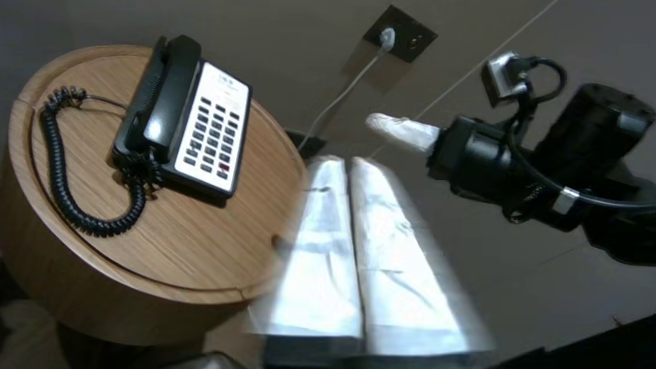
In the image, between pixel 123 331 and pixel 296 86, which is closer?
pixel 123 331

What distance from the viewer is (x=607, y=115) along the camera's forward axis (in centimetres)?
31.8

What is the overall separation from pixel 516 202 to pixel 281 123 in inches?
28.92

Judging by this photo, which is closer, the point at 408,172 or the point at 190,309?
the point at 190,309

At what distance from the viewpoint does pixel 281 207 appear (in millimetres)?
572

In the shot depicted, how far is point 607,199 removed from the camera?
1.141 feet

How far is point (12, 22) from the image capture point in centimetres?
57.8

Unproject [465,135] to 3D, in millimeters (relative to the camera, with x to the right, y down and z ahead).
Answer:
(136, -48, 383)

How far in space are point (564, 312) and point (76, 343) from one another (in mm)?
1073

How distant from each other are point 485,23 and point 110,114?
2.933ft

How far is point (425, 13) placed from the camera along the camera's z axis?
87.6 centimetres

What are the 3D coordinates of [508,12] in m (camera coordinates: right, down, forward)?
(0.449, -0.427, 0.971)

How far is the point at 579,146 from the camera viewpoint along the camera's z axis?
337mm

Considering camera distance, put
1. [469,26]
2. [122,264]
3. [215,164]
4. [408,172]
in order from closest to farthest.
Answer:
[122,264] < [215,164] < [469,26] < [408,172]

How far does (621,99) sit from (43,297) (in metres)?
0.606

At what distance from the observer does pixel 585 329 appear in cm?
78.9

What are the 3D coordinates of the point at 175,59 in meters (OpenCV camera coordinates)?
(-0.197, -0.162, 0.494)

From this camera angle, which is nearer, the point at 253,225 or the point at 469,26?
the point at 253,225

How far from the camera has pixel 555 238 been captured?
2.820ft

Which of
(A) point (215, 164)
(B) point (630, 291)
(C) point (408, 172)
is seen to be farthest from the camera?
(C) point (408, 172)

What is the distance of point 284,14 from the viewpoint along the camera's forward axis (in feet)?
2.430

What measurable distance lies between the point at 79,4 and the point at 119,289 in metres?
0.487

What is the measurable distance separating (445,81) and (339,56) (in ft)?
1.284
